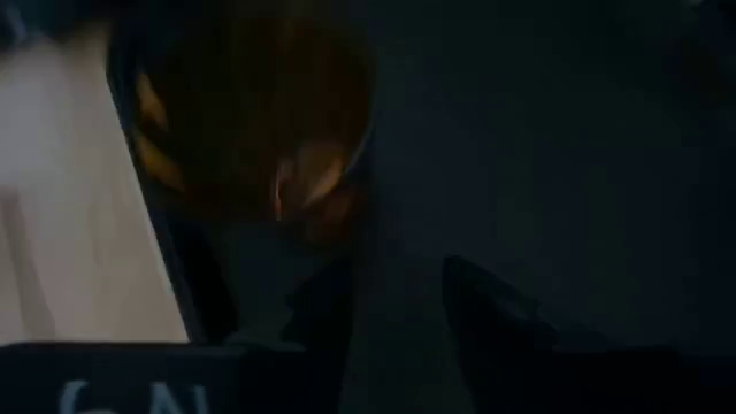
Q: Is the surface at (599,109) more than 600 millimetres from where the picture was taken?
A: No
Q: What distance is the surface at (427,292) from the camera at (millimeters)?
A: 221
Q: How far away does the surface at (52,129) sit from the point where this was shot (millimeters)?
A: 268
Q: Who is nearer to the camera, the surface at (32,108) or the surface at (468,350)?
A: surface at (468,350)
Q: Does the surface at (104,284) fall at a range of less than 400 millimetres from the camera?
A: Yes
